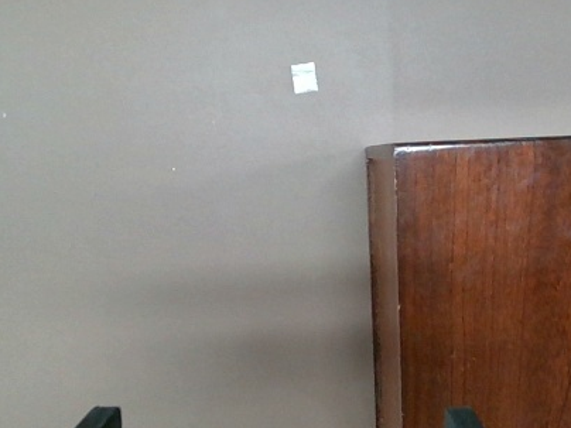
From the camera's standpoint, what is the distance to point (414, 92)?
56.3 cm

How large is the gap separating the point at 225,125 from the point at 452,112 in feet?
0.779

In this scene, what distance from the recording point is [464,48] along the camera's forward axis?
1.824 feet

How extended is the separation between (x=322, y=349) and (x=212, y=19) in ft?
1.202

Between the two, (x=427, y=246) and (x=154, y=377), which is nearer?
(x=427, y=246)

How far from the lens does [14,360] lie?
612 millimetres

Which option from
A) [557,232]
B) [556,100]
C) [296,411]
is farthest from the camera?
[296,411]

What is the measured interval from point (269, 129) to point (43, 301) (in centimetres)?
30.6

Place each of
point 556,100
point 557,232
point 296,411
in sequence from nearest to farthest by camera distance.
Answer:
point 557,232 → point 556,100 → point 296,411

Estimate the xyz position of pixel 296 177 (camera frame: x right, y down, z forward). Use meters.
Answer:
(0.012, -0.039, 0.577)

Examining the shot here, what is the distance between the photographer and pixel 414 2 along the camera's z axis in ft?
1.815

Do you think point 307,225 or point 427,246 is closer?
point 427,246

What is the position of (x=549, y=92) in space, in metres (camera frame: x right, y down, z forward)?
(0.276, -0.127, 0.557)

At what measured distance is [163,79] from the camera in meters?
0.572

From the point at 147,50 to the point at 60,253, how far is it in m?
0.234

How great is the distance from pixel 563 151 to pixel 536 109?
22.5 centimetres

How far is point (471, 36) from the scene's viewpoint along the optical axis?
1.818 ft

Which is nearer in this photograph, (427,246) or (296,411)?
(427,246)

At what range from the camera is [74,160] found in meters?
0.585

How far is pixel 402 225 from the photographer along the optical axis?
367mm

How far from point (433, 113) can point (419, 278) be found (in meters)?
0.253

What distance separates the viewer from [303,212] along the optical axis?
1.905 feet

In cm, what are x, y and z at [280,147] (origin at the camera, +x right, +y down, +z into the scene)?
(-0.4, -6.9, 57.5)
